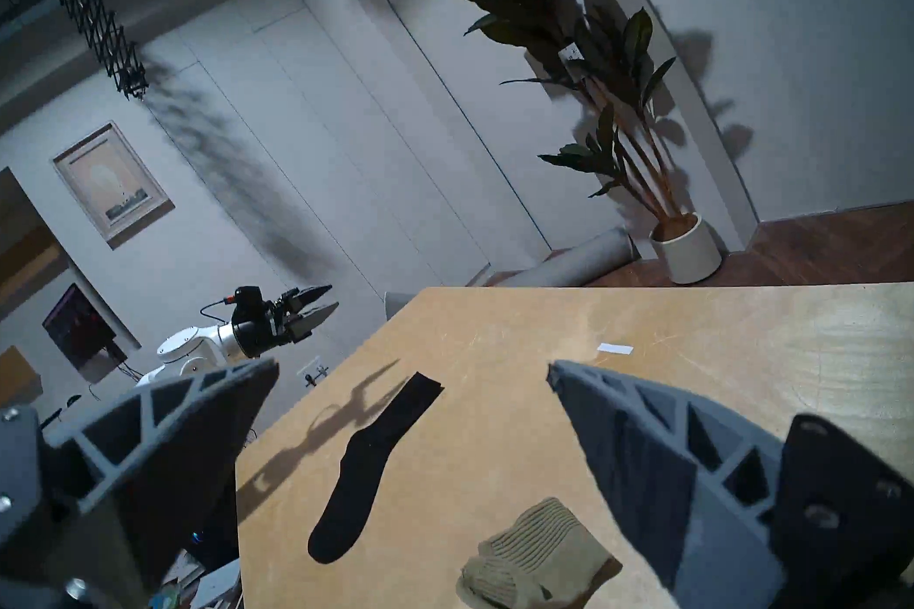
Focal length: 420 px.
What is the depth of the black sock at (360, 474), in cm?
55.2
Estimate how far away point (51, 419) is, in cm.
188.5
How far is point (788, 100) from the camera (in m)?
1.26
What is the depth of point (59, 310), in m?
2.02
